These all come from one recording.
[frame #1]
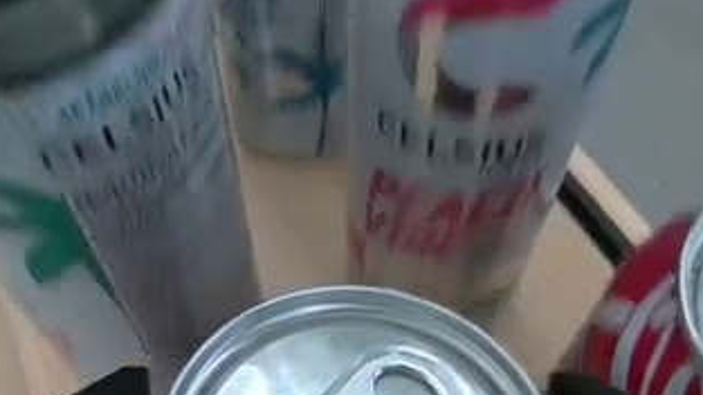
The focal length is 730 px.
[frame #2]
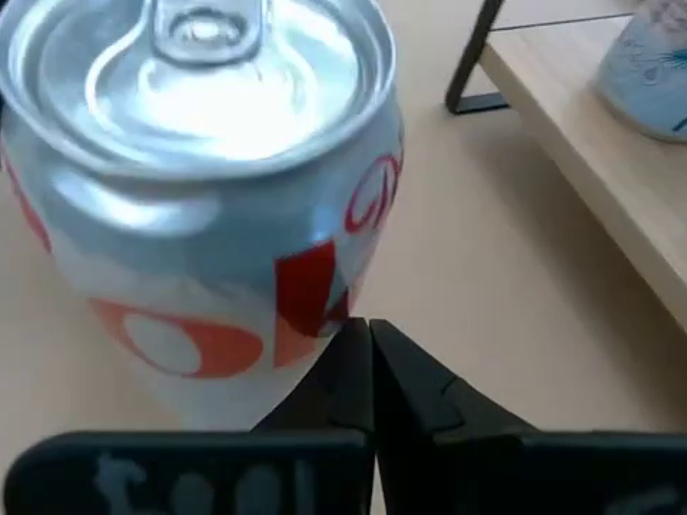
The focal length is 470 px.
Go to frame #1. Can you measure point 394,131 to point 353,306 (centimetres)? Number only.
6.1
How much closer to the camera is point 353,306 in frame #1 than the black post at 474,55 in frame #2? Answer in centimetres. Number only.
12.3
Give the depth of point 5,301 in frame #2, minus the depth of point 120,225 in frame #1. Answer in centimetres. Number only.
4.5
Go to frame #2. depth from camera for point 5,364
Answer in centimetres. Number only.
15.2
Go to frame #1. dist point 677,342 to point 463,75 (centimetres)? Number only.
6.0
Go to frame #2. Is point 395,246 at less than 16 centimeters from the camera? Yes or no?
no
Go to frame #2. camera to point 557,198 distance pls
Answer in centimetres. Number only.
23.8
